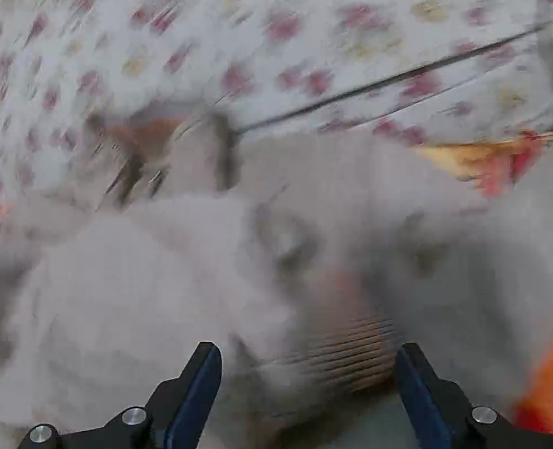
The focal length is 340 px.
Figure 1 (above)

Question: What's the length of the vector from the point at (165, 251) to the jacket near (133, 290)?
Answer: Approximately 1.3 inches.

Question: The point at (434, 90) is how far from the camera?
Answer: Approximately 9.6 inches.

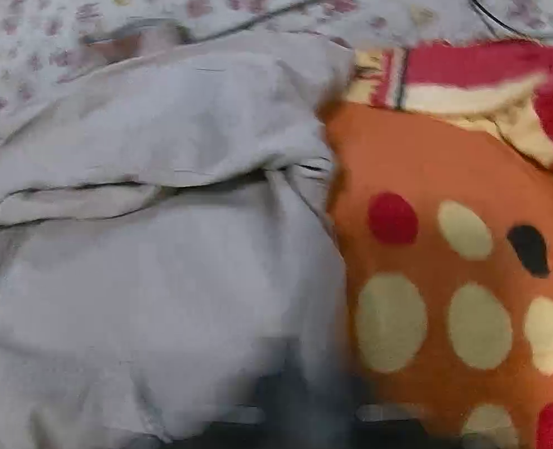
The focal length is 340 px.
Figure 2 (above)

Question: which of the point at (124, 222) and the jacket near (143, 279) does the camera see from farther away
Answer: The point at (124, 222).

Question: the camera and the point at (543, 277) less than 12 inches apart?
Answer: Yes.

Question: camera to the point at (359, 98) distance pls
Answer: Approximately 10.0 inches.

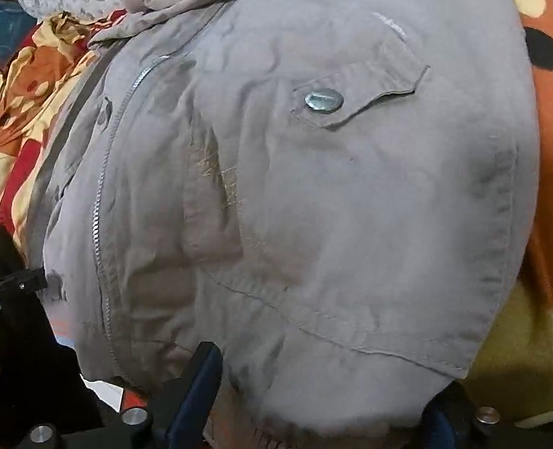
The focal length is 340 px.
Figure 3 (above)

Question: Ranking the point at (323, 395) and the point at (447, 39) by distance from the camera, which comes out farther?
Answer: The point at (447, 39).

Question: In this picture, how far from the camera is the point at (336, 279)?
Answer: Approximately 4.2 inches.

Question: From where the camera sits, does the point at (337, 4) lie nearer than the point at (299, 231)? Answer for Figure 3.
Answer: No.

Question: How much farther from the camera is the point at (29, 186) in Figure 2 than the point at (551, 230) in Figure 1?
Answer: 1.9 inches.

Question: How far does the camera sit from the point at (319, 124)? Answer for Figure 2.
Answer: Approximately 6.6 inches.

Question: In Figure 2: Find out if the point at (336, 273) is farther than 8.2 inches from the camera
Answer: No.

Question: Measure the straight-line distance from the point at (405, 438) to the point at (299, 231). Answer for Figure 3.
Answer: Approximately 3.1 inches.

